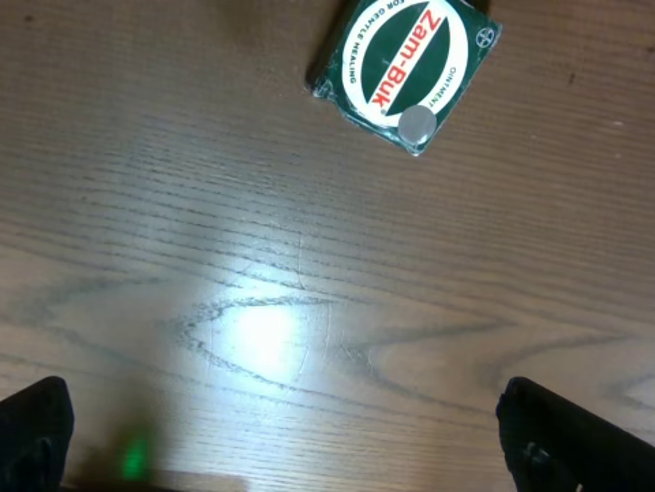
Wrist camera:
Shift the hand to face the green Zam-Buk tin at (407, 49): how much over and up or down?
=> 2.1 in right, 2.6 in up.
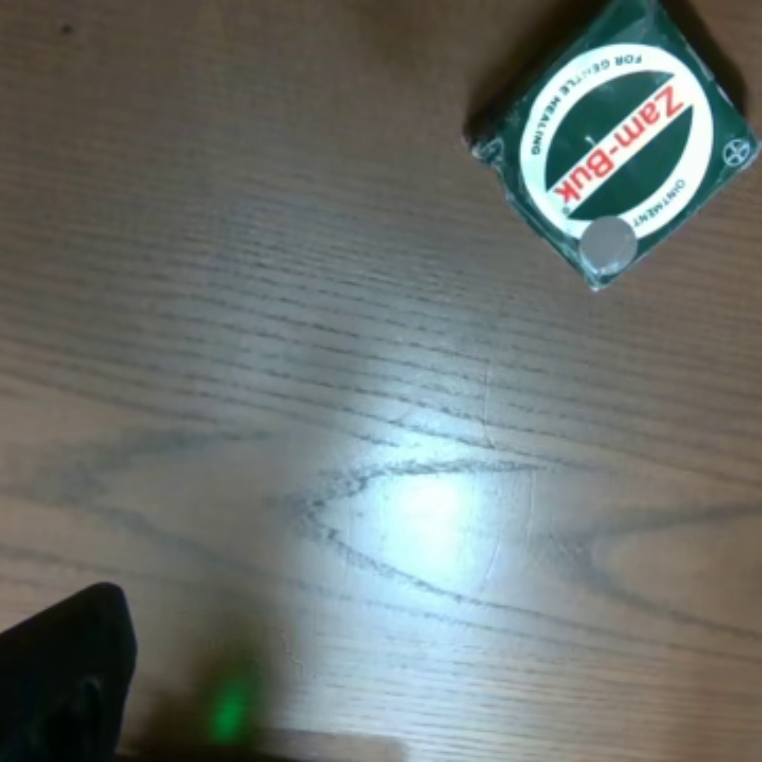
Shift the hand to face the green Zam-Buk tin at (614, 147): how much over and up or down?
=> 1.8 in right, 1.8 in up.
